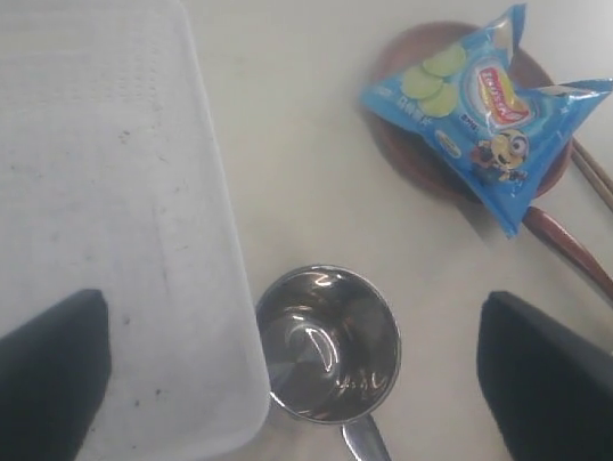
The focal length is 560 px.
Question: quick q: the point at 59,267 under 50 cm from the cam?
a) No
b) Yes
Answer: b

